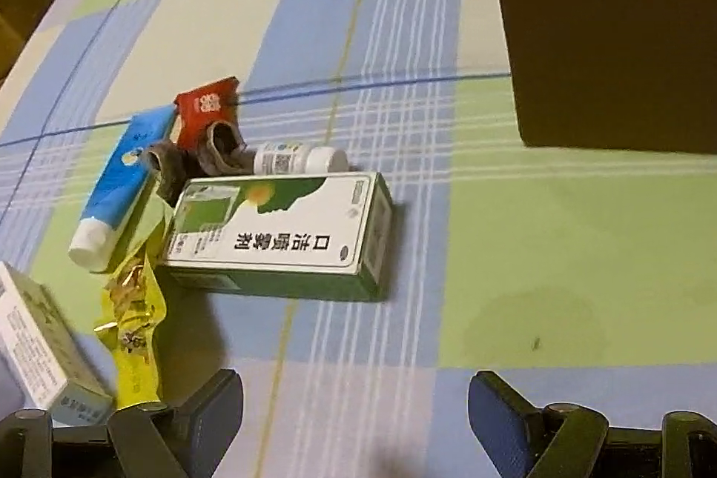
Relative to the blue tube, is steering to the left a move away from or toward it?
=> Toward.
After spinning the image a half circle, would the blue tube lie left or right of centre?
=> Right.
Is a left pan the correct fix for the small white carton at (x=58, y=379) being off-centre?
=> Yes.
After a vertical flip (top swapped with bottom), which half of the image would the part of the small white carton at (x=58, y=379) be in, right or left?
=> Left.
